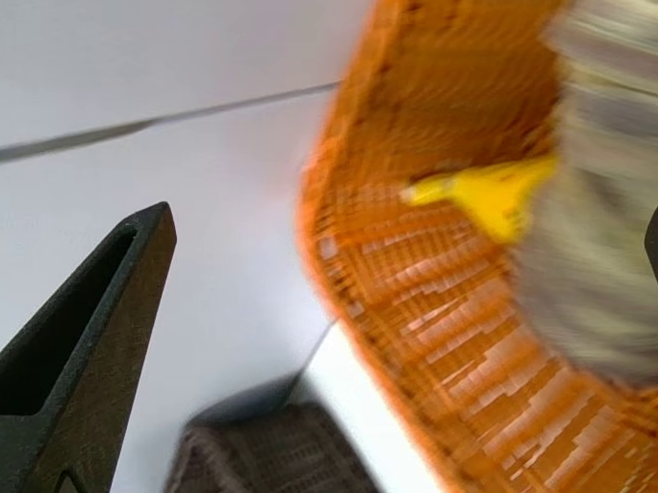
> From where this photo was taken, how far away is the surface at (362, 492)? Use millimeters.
462 mm
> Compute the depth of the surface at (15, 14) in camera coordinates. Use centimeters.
14.2 cm
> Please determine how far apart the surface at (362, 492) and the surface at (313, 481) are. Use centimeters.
4.0 cm
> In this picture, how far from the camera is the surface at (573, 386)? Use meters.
0.249 m
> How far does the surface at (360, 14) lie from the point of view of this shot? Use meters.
0.200 m
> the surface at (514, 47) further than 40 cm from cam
no
